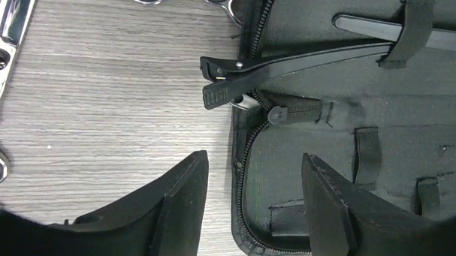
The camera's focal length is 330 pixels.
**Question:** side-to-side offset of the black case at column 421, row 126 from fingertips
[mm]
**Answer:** Right 110mm.

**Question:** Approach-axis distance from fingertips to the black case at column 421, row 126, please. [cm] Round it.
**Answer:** 5cm.

